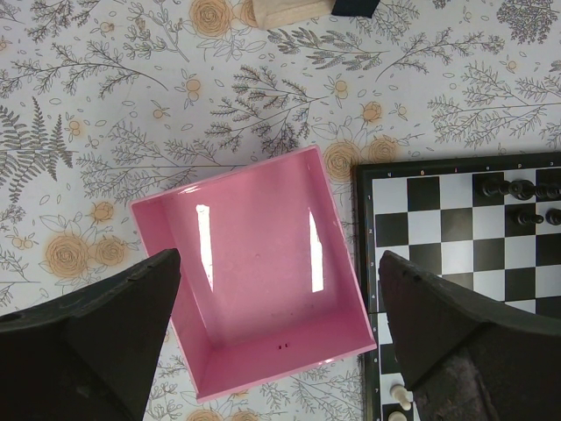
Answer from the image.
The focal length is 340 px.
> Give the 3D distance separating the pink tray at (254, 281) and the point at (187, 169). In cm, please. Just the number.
12.5
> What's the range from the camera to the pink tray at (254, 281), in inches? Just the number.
13.1
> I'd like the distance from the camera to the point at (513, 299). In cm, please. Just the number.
33.2
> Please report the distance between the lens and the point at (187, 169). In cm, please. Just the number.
32.4
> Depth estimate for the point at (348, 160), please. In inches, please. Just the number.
13.0
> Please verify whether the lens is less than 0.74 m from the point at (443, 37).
Yep.
